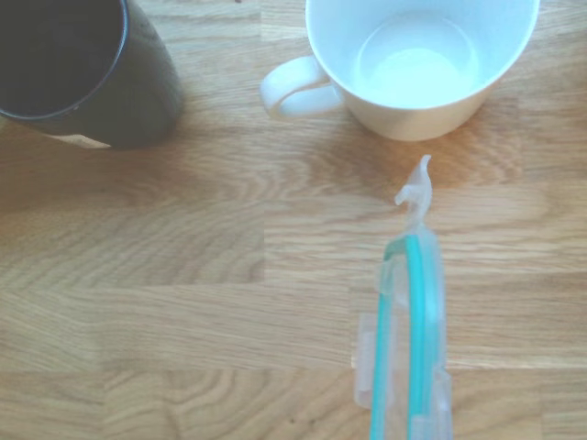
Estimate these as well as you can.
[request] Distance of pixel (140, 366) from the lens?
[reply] 33.5 centimetres.
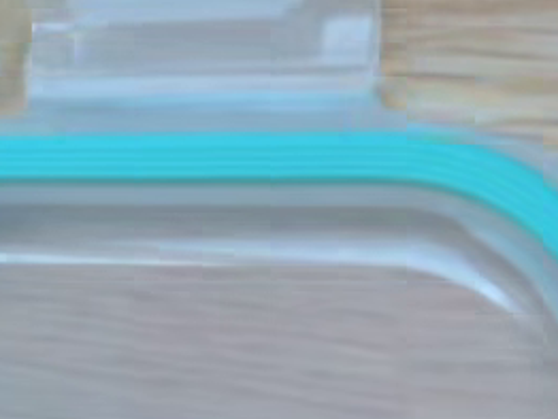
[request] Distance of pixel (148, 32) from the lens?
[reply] 17.6 centimetres.
